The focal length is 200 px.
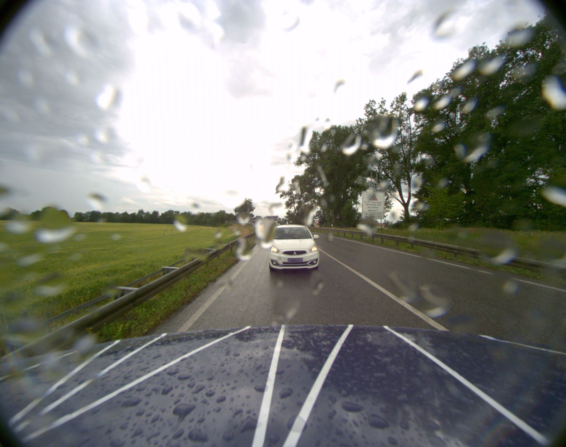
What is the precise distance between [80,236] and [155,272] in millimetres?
37883

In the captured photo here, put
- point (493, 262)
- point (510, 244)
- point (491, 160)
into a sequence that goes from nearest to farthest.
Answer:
point (493, 262) < point (510, 244) < point (491, 160)

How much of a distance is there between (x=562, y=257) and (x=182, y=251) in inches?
853

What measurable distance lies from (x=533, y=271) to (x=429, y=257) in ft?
10.8

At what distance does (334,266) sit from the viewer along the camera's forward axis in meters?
7.50

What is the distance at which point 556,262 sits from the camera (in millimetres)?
7687

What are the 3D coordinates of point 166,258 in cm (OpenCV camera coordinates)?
(-795, 221, 1348)

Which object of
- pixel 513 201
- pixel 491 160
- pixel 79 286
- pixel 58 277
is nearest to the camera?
pixel 79 286

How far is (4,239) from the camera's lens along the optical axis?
25613 millimetres

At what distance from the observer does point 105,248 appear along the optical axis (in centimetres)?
1958

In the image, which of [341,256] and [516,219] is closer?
[341,256]

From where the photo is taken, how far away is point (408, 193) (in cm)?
4591

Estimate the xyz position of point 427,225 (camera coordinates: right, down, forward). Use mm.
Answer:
(27956, -99, 38720)

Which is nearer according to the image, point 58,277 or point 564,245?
point 58,277

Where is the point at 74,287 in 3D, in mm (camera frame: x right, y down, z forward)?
(-7395, 2184, 6998)

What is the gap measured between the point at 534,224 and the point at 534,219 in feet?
8.66

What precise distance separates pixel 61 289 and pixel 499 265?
14.6 meters

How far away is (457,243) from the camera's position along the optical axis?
1252 cm

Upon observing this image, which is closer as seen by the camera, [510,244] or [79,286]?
[79,286]

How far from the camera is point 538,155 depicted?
23.4m

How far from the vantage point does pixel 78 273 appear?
9.93 meters

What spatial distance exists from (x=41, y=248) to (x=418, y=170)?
2742 inches

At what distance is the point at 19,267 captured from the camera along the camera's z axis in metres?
10.9
